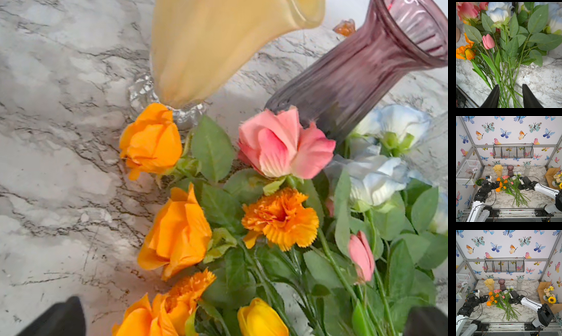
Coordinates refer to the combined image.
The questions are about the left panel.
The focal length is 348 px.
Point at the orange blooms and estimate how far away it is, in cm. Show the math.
Pixel: (177, 233)
Edges: (154, 220), (207, 247)
Span in pixels = √((207 - 154)² + (247 - 220)²) = 59 px
Physical span ≈ 5.2 cm
Distance = focal length × physical span / span in pixels = 348 × 5.2 / 59 = 30.7 cm
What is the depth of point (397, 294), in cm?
36.0
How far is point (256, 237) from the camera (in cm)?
31.7
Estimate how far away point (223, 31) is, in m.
0.25
